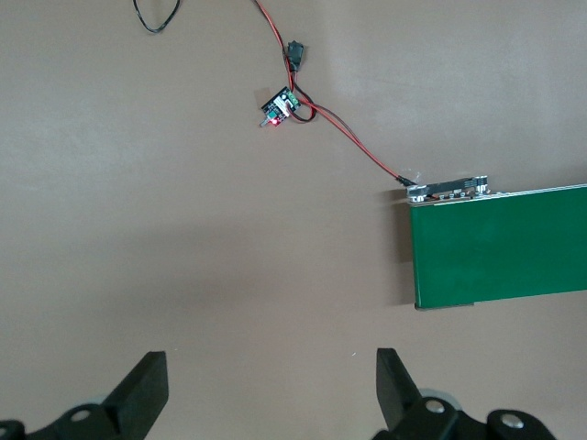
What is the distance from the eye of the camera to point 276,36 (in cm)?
50.6

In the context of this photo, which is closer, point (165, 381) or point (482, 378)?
point (165, 381)

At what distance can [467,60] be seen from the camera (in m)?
0.508

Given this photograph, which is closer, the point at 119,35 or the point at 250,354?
the point at 119,35

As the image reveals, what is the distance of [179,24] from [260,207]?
289 mm

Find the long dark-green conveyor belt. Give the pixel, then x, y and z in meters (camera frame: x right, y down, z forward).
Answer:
(503,247), at (0.287, 0.033, 0.488)

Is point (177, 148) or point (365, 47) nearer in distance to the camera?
point (365, 47)

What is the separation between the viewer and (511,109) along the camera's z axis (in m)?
0.519

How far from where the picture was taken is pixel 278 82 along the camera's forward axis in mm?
519

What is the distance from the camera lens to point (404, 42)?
505mm

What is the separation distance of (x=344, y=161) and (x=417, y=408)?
0.460m

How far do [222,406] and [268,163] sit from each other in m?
0.431

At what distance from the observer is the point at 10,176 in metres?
0.552

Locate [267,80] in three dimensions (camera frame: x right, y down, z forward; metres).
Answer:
(-0.042, -0.211, 0.518)

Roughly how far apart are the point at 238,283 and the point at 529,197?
441 millimetres

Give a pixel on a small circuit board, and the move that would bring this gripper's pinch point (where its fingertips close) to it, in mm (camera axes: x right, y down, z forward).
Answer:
(281, 106), offset (-12, -232, 349)

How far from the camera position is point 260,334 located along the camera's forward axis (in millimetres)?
595

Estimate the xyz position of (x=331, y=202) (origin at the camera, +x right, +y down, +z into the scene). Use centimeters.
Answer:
(5.4, -3.4, 55.1)

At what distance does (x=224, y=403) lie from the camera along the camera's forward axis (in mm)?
622
